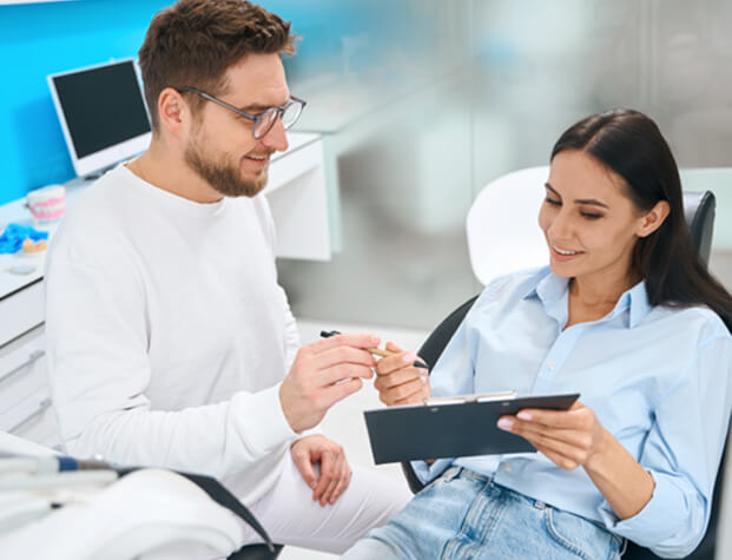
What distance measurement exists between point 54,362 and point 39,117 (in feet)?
5.76

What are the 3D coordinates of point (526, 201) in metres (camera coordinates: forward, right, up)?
(2.37, 0.50, 0.24)

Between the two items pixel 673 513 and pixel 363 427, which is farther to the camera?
pixel 363 427

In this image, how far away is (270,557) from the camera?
1352 mm

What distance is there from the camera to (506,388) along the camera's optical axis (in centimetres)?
143

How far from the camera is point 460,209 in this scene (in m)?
3.18

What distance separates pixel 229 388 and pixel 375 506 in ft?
1.29

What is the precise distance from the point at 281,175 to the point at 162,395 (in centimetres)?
174

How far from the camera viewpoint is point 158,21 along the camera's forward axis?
1.39m

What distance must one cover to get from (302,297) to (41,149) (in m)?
1.36

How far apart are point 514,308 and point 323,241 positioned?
6.48ft

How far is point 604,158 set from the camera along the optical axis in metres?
1.36

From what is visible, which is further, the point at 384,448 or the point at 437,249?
the point at 437,249

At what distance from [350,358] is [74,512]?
786mm

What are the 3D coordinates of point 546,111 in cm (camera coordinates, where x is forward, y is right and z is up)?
(290, 69, 64)

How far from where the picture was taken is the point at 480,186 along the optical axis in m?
3.12

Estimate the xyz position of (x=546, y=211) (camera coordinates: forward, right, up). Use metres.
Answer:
(1.47, 0.35, 0.13)

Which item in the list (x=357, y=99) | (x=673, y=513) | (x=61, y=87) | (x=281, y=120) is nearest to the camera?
(x=673, y=513)

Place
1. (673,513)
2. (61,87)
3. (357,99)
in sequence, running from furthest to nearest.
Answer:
(357,99), (61,87), (673,513)

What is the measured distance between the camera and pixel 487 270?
2.37 metres

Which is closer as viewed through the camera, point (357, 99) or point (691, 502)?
point (691, 502)

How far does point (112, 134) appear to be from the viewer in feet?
9.12

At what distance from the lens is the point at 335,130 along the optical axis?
10.9ft
